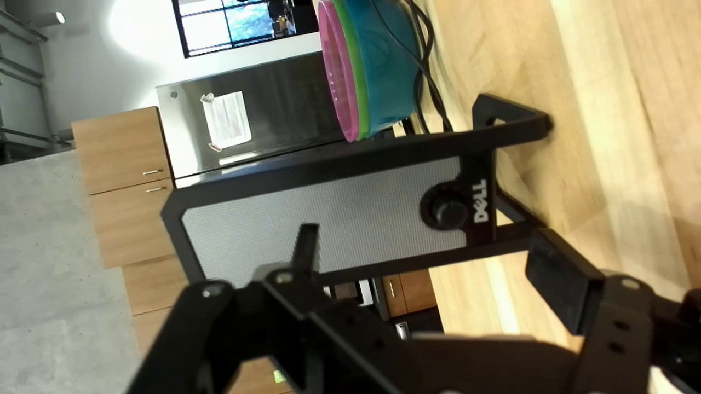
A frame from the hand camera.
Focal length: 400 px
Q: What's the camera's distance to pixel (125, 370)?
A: 2563 millimetres
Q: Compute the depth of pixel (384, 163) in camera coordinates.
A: 166 millimetres
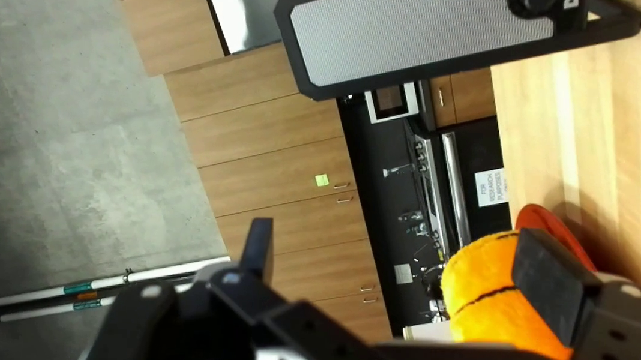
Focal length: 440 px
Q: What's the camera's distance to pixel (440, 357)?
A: 89 millimetres
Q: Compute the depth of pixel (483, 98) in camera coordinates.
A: 2156 millimetres
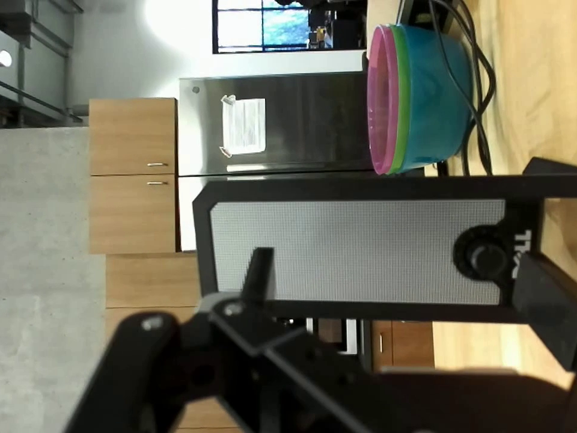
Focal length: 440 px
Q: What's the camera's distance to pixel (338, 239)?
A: 185 millimetres
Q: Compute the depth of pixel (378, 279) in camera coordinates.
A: 186 millimetres
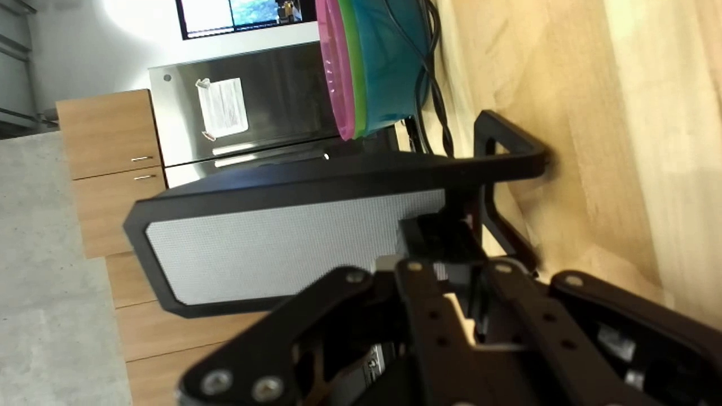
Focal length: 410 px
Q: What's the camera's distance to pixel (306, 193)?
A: 161 millimetres
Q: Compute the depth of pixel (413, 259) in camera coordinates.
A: 131 millimetres
